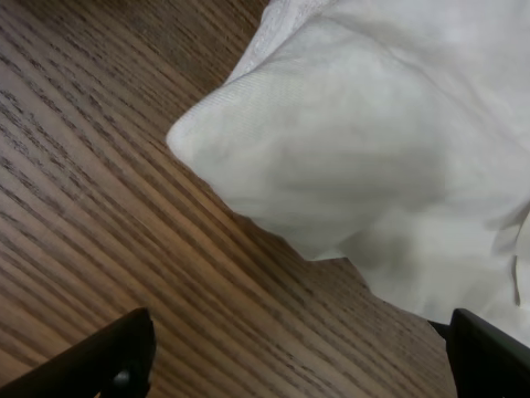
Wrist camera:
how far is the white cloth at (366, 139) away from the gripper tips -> 52 millimeters.
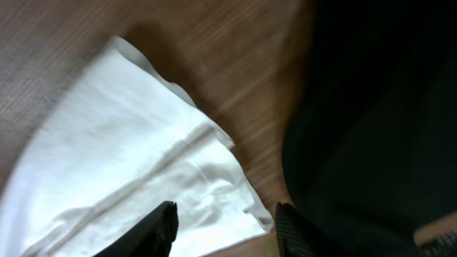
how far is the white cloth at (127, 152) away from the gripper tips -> 98 millimeters.
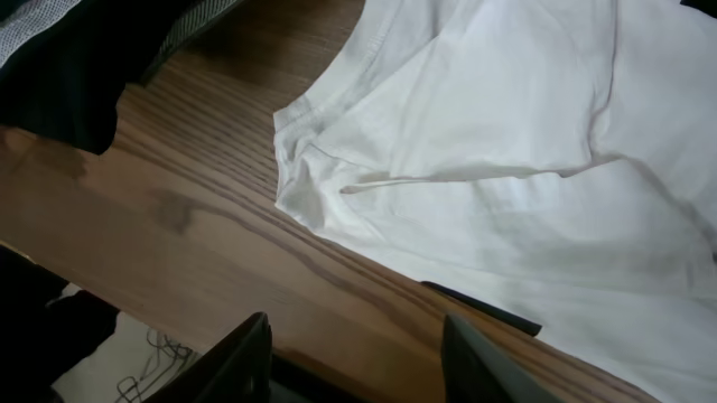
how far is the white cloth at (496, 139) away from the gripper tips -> 165 millimeters.
